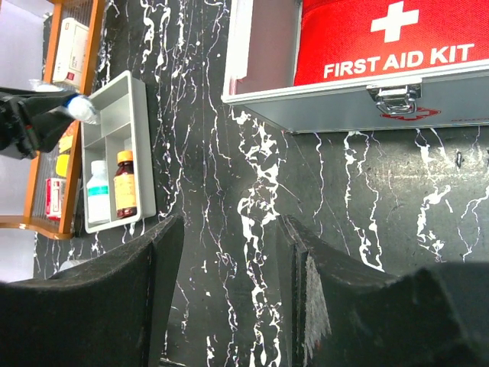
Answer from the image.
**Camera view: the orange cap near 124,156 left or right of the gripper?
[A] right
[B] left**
B

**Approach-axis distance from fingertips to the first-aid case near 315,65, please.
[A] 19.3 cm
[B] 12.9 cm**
A

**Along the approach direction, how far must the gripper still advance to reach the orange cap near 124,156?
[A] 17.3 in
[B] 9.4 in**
B

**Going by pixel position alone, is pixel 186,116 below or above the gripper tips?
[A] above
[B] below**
A

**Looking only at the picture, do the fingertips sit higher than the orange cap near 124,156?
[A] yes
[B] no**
B

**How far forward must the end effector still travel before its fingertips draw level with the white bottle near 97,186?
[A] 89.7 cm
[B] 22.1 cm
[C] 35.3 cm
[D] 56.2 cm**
B

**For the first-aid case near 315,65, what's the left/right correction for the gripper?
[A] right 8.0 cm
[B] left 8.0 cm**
A

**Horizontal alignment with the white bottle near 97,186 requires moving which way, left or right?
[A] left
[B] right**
A

